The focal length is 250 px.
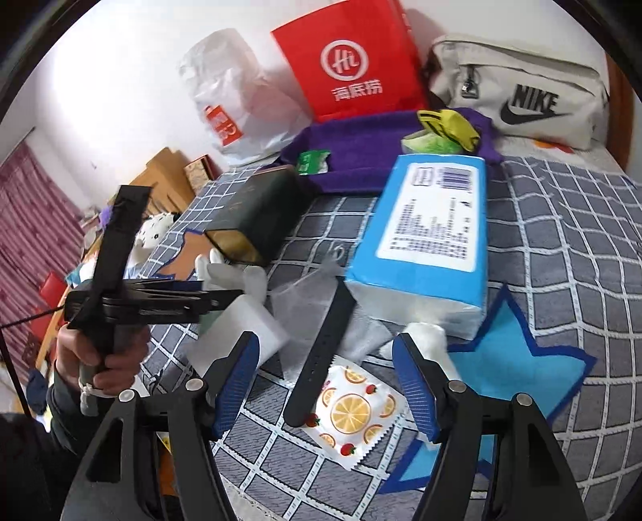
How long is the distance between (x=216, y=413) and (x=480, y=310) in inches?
5.32

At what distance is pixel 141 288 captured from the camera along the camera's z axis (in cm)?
17.8

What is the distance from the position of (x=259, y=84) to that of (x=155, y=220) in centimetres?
118.9

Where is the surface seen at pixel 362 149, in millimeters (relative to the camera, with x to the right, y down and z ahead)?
(61, -207, 374)

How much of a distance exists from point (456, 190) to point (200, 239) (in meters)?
0.393

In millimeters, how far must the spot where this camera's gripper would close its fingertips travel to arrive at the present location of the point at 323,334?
70

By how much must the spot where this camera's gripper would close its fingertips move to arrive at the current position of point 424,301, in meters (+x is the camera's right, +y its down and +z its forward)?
(0.057, -0.019, 0.008)

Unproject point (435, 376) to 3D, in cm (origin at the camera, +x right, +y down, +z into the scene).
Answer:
(3.9, 3.7, 7.6)

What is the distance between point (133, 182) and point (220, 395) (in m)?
1.467

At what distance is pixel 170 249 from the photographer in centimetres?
41.6

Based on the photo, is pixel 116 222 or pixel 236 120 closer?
pixel 116 222

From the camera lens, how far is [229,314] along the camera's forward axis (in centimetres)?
19.6

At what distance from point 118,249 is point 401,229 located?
0.209 meters

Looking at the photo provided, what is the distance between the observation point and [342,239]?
0.264 m

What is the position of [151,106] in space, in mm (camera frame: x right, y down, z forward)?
(-702, -672, 633)

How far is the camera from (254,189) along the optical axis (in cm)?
28.1

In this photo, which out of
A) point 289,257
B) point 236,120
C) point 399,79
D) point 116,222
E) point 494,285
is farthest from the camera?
point 236,120

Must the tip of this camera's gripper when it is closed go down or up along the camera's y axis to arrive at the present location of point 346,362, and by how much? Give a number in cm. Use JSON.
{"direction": "down", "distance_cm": 2.8}

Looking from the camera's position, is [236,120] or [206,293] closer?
[206,293]

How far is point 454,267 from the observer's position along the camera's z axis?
0.132 metres

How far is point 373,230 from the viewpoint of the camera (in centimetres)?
17.4

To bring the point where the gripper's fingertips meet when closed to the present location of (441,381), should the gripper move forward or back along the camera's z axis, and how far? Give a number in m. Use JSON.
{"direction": "back", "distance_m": 0.056}

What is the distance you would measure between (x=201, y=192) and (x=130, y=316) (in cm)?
48.3

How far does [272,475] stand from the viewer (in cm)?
13.6

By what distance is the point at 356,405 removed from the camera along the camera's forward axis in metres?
0.149

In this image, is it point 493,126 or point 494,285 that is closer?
point 494,285

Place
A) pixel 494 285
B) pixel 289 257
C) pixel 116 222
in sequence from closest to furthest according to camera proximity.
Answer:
pixel 116 222, pixel 494 285, pixel 289 257
